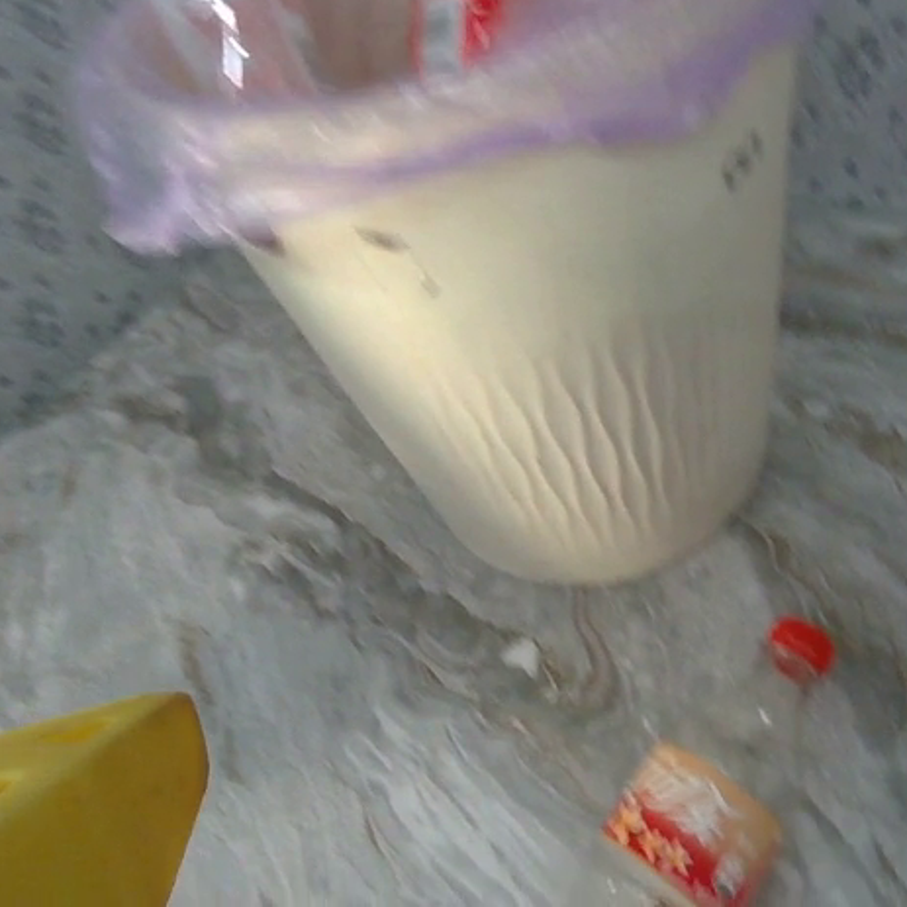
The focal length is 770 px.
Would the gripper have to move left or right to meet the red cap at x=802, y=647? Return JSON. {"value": "right"}
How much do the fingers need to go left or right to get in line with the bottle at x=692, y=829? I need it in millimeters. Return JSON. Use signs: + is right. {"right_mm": 49}
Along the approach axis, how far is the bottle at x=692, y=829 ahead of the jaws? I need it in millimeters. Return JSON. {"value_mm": 129}
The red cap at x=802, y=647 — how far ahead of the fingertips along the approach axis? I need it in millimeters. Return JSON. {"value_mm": 206}
